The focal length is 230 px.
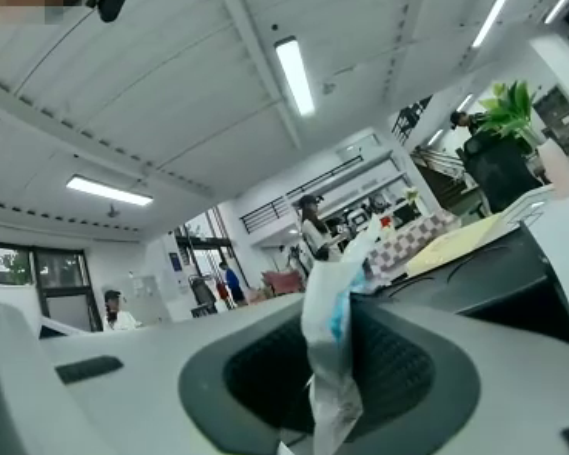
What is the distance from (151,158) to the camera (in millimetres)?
2917

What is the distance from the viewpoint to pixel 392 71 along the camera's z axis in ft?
9.502

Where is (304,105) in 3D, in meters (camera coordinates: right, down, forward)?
(0.203, -1.438, 2.511)

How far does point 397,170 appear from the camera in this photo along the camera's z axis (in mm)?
3497

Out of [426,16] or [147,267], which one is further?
[147,267]

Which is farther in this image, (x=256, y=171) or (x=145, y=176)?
(x=256, y=171)

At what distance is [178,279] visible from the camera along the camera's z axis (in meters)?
5.707

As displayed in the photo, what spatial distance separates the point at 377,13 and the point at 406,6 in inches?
17.50

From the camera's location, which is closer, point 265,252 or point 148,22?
point 148,22

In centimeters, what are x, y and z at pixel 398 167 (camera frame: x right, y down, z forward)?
(189.2, -96.3, 347.2)

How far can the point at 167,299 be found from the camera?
4.748 meters

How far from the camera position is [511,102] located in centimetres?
30.0

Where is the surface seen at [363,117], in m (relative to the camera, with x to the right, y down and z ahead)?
(1.430, -2.016, 3.812)

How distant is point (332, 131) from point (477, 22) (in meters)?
3.347

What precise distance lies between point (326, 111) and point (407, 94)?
1758mm

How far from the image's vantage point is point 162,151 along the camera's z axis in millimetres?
2892

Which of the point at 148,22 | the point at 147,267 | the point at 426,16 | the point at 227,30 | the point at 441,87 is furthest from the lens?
the point at 147,267

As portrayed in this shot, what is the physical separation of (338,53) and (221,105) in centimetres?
158.4

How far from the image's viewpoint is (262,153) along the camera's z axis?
4041 millimetres

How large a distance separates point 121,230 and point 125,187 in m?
1.727

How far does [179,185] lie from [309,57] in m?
2.729

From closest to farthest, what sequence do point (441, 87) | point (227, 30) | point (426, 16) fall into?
point (227, 30) < point (426, 16) < point (441, 87)

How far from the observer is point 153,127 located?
7.909 feet
